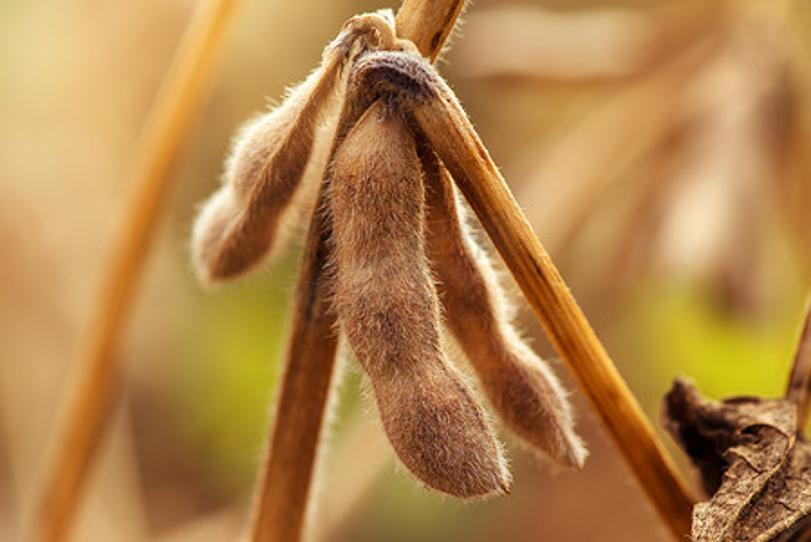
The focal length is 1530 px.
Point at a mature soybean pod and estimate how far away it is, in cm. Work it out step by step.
Pixel: (401, 311)
Edges: (354, 127), (452, 492)
Apparent size = √((452 − 354)² + (492 − 127)²) = 378 px
Physical size ≈ 4.4 cm
Depth = focal length × physical size ÷ apparent size = 1530 × 4.4 ÷ 378 = 17.8 cm
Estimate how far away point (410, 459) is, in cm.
17.7
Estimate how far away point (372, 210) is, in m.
0.177
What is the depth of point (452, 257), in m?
0.195
